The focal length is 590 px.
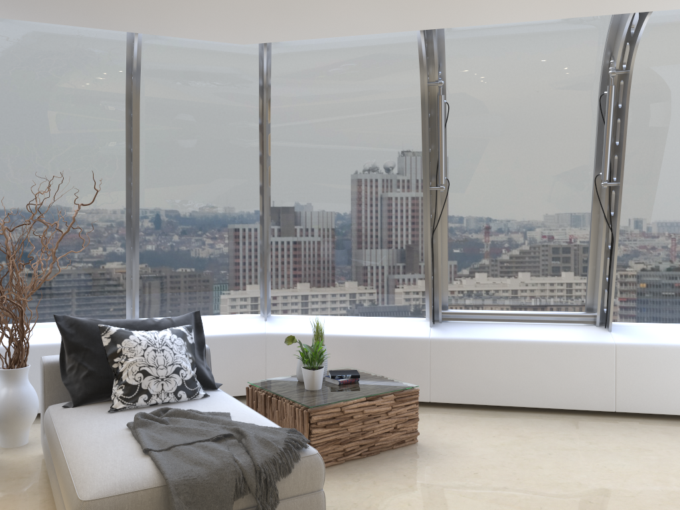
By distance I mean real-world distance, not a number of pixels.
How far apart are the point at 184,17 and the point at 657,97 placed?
3725mm

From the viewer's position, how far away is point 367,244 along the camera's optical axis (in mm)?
5669

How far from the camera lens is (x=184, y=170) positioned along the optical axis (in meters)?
5.41

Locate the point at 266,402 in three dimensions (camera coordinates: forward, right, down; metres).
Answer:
(4.22, -0.53, 1.05)

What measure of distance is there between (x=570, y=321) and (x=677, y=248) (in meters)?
1.09

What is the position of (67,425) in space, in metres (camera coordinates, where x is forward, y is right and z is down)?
(3.35, -1.55, 0.97)

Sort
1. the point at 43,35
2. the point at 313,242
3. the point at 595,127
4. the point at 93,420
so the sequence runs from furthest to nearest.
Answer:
the point at 313,242, the point at 595,127, the point at 43,35, the point at 93,420

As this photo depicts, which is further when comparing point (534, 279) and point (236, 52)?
point (534, 279)

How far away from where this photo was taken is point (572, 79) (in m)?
4.86

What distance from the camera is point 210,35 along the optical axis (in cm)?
405

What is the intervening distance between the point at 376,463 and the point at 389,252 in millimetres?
2247

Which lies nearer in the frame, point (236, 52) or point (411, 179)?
point (236, 52)

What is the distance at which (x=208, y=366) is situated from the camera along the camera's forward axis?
451cm

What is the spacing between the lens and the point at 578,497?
3.39 m

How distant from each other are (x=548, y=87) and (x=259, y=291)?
10.9 ft

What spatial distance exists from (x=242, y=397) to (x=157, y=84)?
2966 mm

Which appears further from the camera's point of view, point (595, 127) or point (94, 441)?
point (595, 127)

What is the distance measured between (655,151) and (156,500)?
4589mm

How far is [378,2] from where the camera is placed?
351 cm

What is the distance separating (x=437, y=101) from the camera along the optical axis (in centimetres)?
492

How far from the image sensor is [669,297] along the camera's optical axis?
5.24 m

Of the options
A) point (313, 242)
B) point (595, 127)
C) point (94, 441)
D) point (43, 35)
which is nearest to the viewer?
point (94, 441)

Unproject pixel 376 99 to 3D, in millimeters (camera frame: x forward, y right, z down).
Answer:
(5242, 322, -1380)
